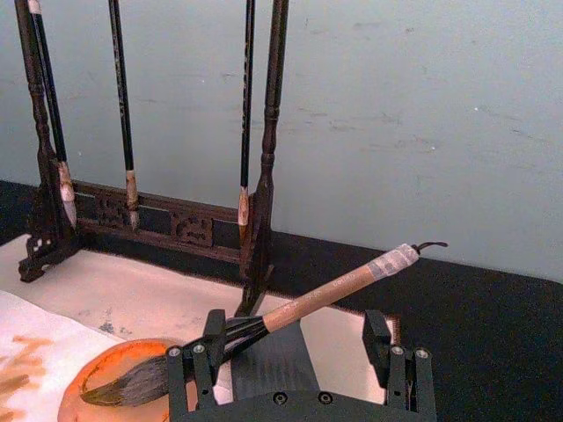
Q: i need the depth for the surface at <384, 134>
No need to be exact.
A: Estimated at 44 cm.
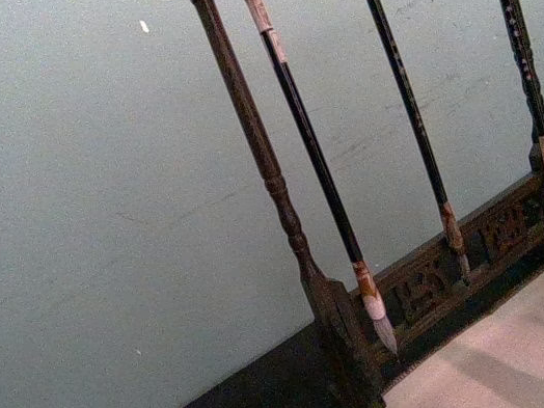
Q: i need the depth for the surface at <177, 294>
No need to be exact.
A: Estimated at 41 cm.
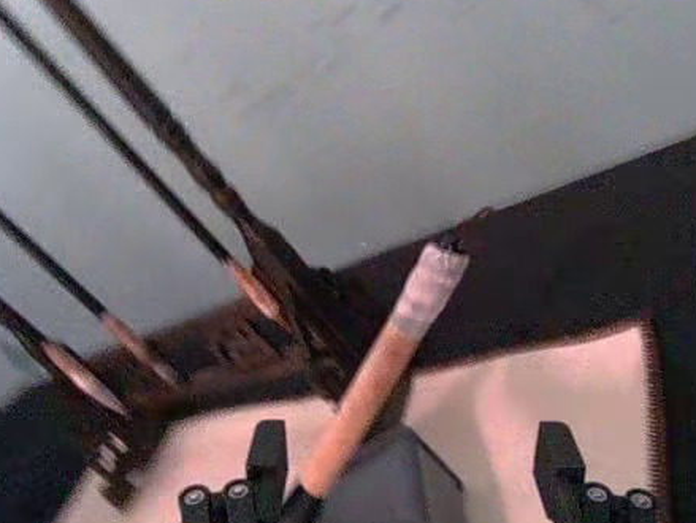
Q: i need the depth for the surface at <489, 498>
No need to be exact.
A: Estimated at 29 cm.
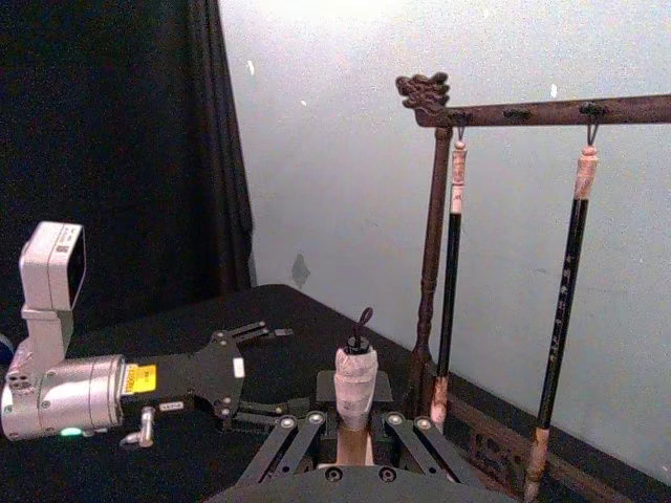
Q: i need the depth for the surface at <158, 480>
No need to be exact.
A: Estimated at 42 cm.
